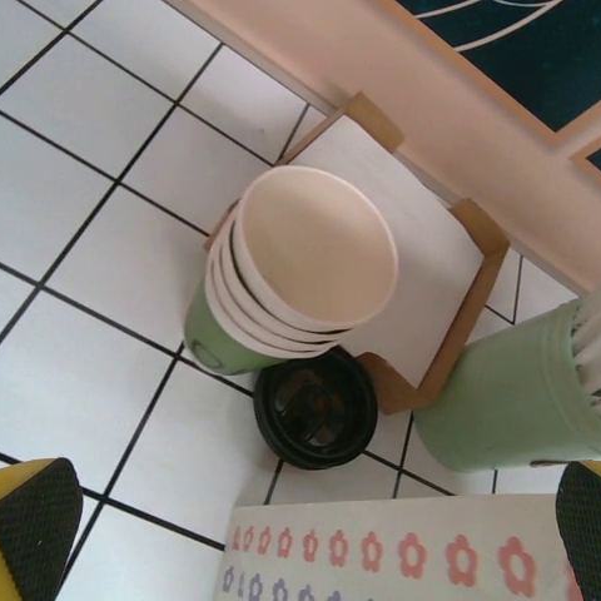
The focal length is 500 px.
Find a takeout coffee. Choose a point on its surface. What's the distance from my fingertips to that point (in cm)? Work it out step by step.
Where the fingertips would meet: pixel (319, 483), depth ≈ 9.4 cm
Takeout coffee: pixel (312, 251), depth ≈ 30.1 cm
Forward = object depth − fingertip depth = 30.1 − 9.4 = 20.7 cm
Right of the fingertips ≈ -0.1 cm
Down from the fingertips ≈ -6.6 cm
Distance = √(forward² + right² + down²) = √(20.7² + (-0.1)² + (-6.6)²) = 21.7 cm
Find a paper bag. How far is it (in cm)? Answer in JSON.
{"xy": [415, 561], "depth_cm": 16.7}
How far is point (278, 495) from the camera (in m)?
0.34
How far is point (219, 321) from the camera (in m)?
0.27
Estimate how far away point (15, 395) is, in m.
0.29
